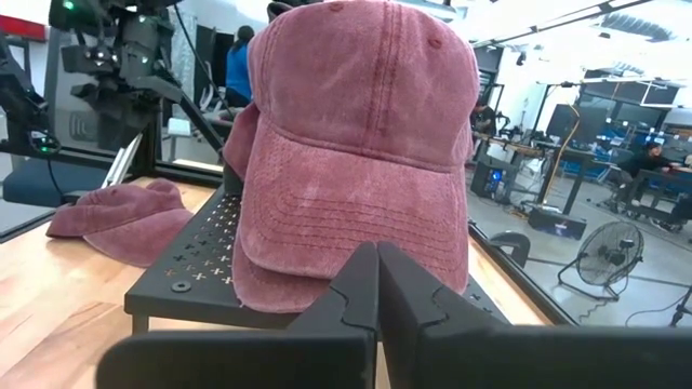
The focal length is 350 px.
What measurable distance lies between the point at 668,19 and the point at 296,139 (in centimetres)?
628.7

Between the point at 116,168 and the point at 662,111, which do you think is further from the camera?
the point at 662,111

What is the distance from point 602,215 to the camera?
14.912ft

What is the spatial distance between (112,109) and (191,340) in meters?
0.607

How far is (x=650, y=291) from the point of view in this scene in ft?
9.791

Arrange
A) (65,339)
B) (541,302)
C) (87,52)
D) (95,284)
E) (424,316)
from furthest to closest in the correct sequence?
(541,302), (87,52), (95,284), (65,339), (424,316)

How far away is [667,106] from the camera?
474.1cm

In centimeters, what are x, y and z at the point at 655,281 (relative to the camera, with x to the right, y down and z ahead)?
(292.2, 78.5, 323.2)

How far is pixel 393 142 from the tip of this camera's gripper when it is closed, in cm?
8.7

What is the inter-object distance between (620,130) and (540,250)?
2.860 m

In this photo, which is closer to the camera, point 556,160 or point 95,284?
point 95,284

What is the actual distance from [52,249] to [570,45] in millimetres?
6141

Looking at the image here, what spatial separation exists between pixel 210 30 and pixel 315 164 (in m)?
6.543

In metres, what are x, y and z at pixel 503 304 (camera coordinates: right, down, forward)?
(0.234, 0.156, 0.507)

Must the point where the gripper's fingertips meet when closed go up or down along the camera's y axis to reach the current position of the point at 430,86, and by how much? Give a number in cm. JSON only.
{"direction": "up", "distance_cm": 7.4}

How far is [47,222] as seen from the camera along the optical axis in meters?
0.477

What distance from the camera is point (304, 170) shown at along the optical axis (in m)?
0.176

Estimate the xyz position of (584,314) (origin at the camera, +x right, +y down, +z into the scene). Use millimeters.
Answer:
(1669, 812, 2390)

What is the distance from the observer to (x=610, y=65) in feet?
15.772

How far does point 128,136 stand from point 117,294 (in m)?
0.273

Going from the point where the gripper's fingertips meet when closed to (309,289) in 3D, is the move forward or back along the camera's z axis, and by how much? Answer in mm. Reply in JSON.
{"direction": "forward", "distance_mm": 55}

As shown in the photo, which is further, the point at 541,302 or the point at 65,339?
the point at 541,302

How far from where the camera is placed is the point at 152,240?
438mm

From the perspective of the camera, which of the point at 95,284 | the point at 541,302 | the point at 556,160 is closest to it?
the point at 95,284

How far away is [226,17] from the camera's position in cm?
561.8

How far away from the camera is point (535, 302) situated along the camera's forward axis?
0.527m

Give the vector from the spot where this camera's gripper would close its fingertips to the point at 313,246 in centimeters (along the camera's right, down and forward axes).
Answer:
(-2.4, 0.4, 5.2)
